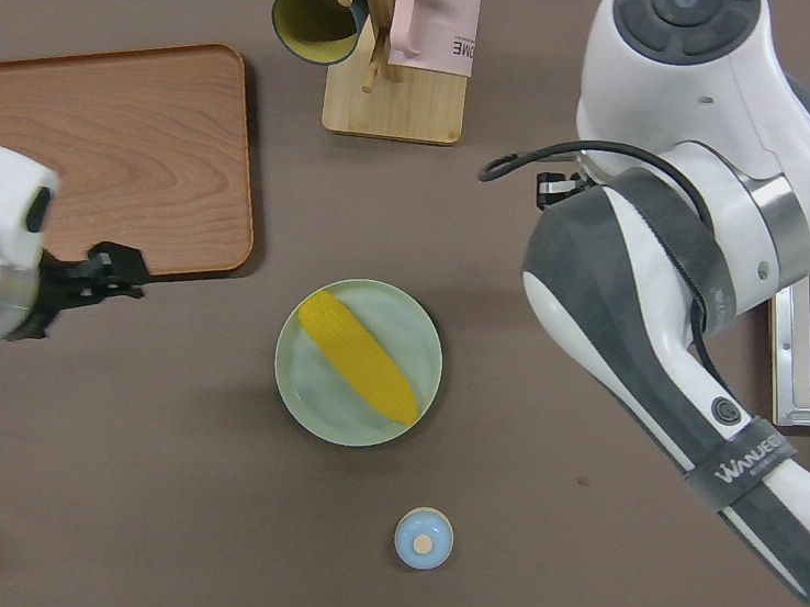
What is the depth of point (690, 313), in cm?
38.4
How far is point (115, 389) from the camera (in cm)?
84.0
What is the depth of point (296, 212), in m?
0.862
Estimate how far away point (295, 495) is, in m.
0.838
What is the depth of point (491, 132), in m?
0.874
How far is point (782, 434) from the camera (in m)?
0.352
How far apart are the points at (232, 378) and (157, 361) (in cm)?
8.6
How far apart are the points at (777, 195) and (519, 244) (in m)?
0.492
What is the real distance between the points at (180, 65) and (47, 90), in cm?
15.7
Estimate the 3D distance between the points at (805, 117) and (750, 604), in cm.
63.0
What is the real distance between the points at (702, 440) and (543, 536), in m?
0.516
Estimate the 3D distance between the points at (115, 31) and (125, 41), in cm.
1.8
